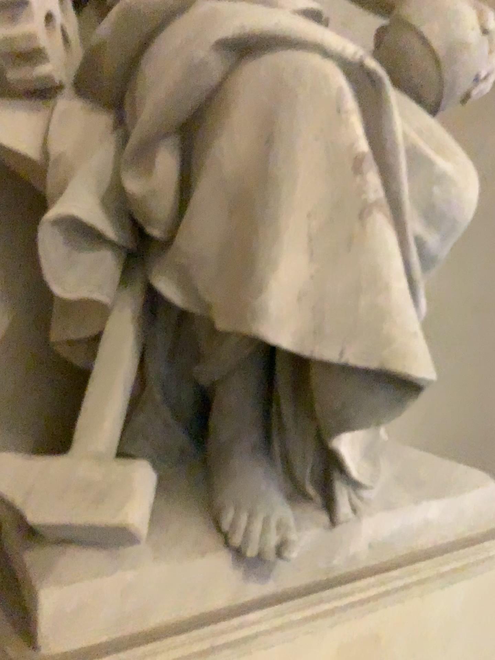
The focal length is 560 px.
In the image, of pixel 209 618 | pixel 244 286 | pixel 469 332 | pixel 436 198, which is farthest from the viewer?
pixel 469 332

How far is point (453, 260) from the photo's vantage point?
105 inches

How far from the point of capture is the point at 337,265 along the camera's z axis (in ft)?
3.13

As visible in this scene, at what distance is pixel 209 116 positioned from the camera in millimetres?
1134

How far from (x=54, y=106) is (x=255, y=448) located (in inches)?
41.2

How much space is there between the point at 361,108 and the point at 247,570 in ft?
3.33

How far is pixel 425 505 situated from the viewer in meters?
1.61

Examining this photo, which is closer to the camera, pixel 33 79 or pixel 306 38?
pixel 306 38

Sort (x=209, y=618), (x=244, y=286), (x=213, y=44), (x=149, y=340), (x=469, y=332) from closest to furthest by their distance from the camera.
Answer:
(x=244, y=286) → (x=213, y=44) → (x=209, y=618) → (x=149, y=340) → (x=469, y=332)

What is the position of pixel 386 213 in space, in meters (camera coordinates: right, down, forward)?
(0.27, -0.22, 1.08)

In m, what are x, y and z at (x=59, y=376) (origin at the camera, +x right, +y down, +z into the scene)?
(-0.69, 0.18, 2.04)

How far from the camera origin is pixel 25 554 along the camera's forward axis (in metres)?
1.17

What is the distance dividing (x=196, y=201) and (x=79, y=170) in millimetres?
480

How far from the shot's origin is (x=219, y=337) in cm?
122

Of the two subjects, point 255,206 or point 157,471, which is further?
point 157,471

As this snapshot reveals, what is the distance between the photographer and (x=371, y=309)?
36.1 inches

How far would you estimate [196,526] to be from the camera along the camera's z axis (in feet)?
4.21

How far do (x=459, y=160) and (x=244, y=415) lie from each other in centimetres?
86

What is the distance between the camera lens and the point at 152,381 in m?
1.54

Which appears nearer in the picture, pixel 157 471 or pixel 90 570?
pixel 90 570

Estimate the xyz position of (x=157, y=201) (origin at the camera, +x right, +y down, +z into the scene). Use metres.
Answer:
(-0.21, -0.29, 1.27)

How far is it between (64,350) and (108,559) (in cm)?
65

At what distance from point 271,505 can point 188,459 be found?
0.33m
